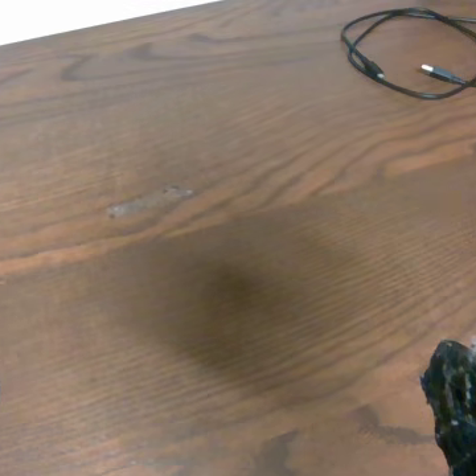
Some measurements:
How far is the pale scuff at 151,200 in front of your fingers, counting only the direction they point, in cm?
31 centimeters
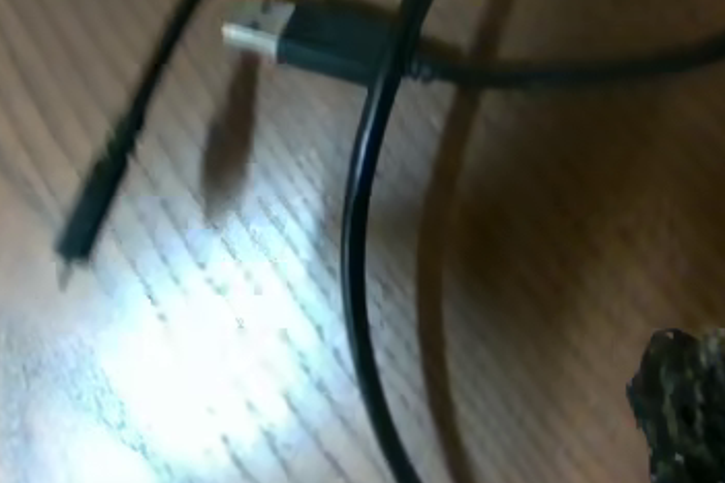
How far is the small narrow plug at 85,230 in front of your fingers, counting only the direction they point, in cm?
8 centimeters
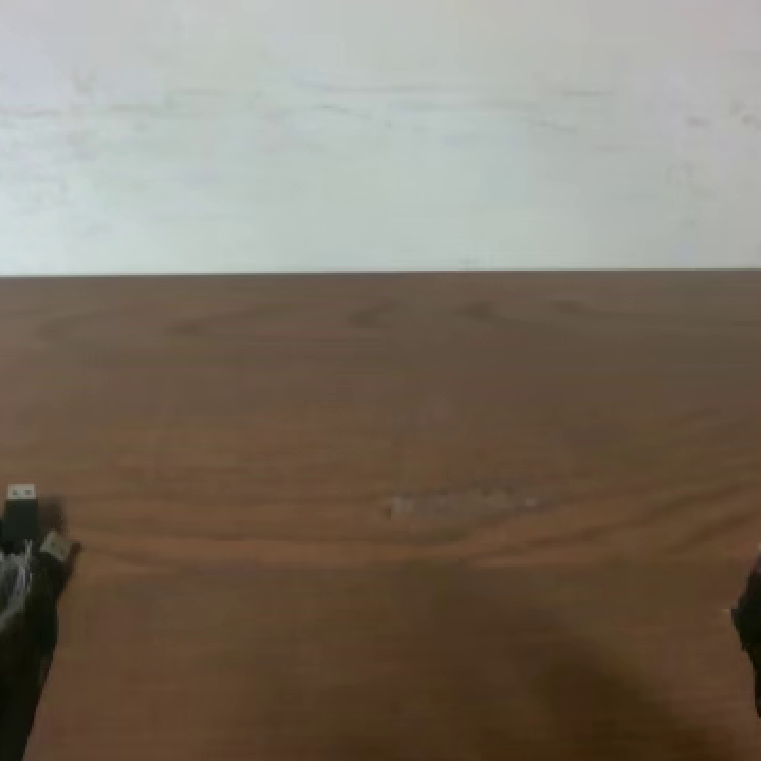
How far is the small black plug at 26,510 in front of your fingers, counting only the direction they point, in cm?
20 centimeters
